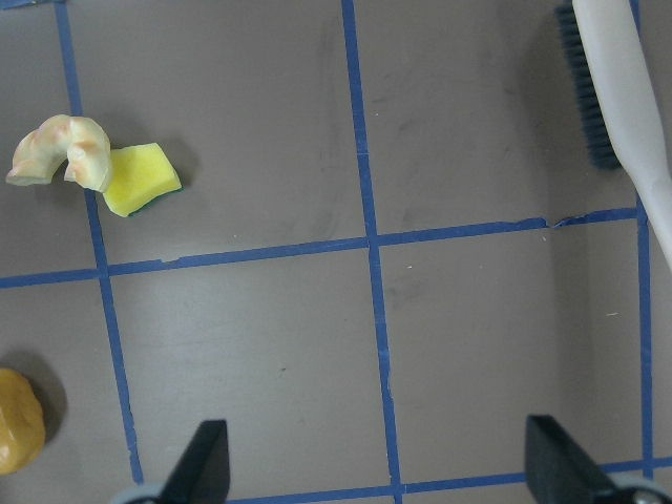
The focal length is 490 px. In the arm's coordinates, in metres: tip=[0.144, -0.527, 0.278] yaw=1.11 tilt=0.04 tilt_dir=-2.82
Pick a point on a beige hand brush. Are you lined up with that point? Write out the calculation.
Beige hand brush: pixel (630, 114)
Spot straight below the gripper: (360, 295)
Offset right in the image: about 0.203 m
Offset up in the image: about 0.144 m
Image right, in the arm's axes = (cos(yaw), sin(yaw)) = (cos(1.11), sin(1.11)) = (0.445, 0.896)
Image up, in the arm's axes = (-sin(yaw), cos(yaw)) = (-0.896, 0.445)
Move = offset right * image right + offset up * image up = 0.203 * (0.445, 0.896) + 0.144 * (-0.896, 0.445) = (-0.039, 0.246) m
Target = tip + move = (0.144, -0.527) + (-0.039, 0.246) = (0.105, -0.281) m
Length of the move = sqrt((-0.039)^2 + 0.246^2) = 0.249 m
Lined up (within 0.02 m)? 0.249 >= 0.02, so no
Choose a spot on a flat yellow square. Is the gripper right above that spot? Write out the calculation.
Flat yellow square: pixel (140, 177)
Spot straight below the gripper: (360, 295)
Offset right in the image: about -0.183 m
Offset up in the image: about 0.106 m
Image right, in the arm's axes = (cos(yaw), sin(yaw)) = (cos(1.11), sin(1.11)) = (0.445, 0.896)
Image up, in the arm's axes = (-sin(yaw), cos(yaw)) = (-0.896, 0.445)
Move = offset right * image right + offset up * image up = -0.183 * (0.445, 0.896) + 0.106 * (-0.896, 0.445) = (-0.176, -0.117) m
Target = tip + move = (0.144, -0.527) + (-0.176, -0.117) = (-0.032, -0.644) m
Length of the move = sqrt((-0.176)^2 + (-0.117)^2) = 0.211 m
Lined up (within 0.02 m)? 0.211 >= 0.02, so no
